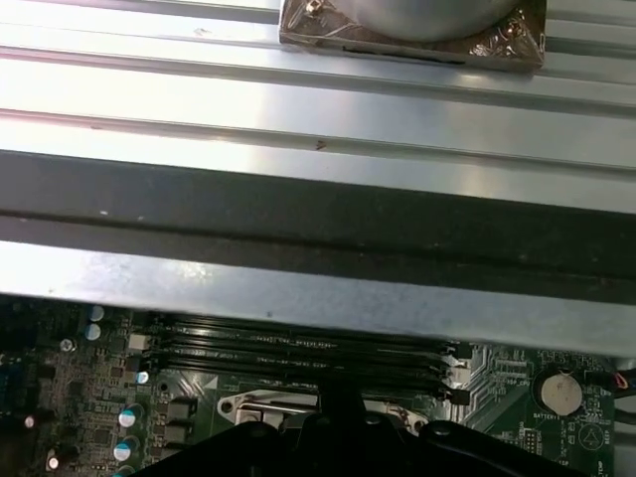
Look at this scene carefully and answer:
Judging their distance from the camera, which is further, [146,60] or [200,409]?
[146,60]

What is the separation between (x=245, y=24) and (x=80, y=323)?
196 mm

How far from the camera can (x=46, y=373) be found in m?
0.19

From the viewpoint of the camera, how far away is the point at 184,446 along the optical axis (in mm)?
183

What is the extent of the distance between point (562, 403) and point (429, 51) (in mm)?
202

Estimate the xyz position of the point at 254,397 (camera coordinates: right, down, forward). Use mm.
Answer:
(-29, 74, 190)

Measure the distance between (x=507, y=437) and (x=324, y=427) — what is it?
12.9cm

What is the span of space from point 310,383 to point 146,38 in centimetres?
22.4

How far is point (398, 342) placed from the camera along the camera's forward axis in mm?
192

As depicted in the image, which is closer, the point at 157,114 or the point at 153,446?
the point at 153,446

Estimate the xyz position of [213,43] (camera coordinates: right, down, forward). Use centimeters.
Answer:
(-6.3, -12.3, 24.1)

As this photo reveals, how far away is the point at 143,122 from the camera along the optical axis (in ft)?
0.77

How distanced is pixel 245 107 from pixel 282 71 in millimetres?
32

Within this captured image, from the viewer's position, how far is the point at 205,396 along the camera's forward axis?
19.0 cm

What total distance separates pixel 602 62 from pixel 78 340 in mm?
339

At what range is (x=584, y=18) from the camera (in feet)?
0.79

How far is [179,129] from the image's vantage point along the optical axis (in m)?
0.23

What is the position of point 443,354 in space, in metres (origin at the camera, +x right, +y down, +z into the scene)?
(0.059, 0.051, 0.181)

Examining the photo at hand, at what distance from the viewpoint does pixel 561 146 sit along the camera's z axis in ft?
0.77

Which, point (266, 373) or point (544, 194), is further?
point (544, 194)

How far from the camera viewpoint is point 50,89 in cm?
23.5
